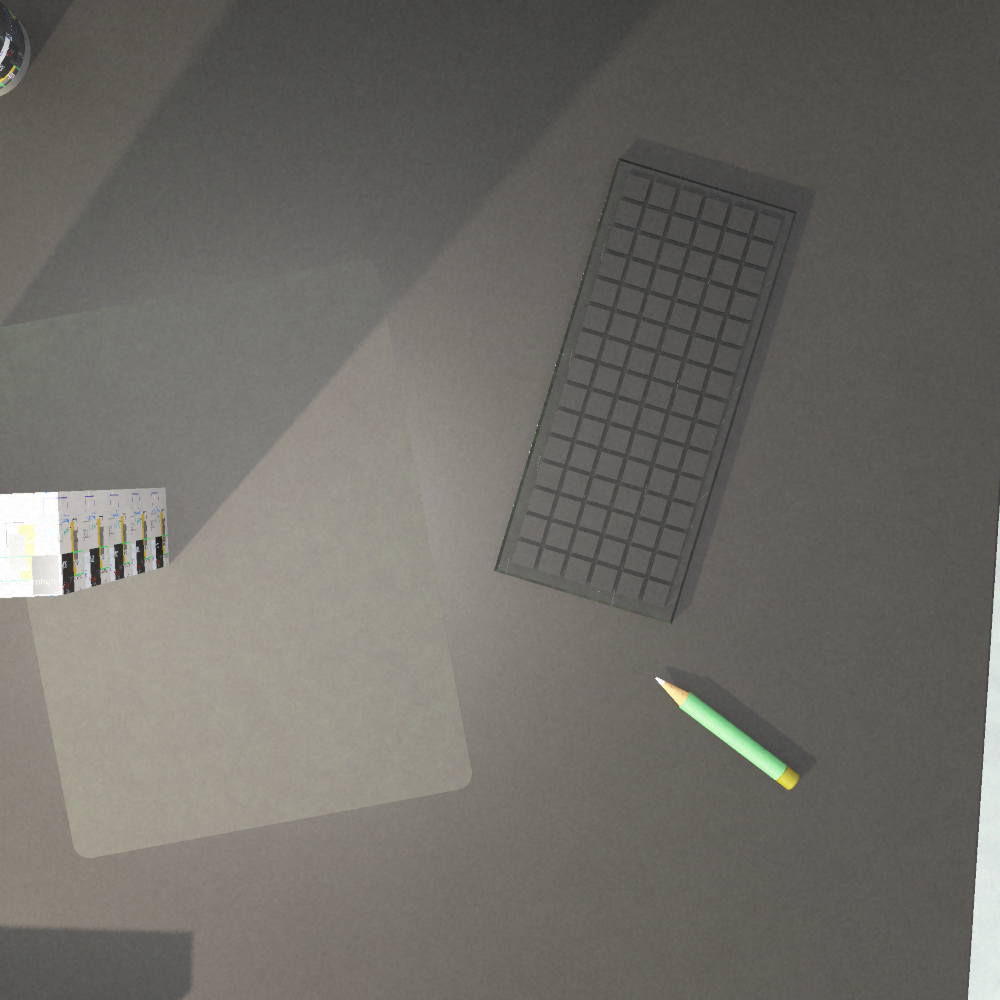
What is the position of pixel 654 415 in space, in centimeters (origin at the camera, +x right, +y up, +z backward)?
(10.8, 5.9, -125.4)

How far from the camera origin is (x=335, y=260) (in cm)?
126.9

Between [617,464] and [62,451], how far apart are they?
0.391 meters

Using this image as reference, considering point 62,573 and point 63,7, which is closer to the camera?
point 62,573

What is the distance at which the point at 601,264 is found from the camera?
4.109 ft

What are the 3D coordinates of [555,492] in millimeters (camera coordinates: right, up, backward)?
(39, 5, -1258)

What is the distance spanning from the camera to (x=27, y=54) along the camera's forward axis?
1260mm

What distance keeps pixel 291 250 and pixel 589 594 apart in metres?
0.320

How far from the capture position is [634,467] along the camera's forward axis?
4.115ft

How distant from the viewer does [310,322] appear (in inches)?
49.98

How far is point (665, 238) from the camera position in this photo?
1255 millimetres

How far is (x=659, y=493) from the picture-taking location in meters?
1.258

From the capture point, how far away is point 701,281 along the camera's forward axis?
1.255 meters

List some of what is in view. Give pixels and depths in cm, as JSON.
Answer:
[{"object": "marker", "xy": [732, 736], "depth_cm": 126.1}]

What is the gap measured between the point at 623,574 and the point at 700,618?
66mm

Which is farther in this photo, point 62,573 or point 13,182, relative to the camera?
point 13,182

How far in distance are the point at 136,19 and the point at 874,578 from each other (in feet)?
2.139
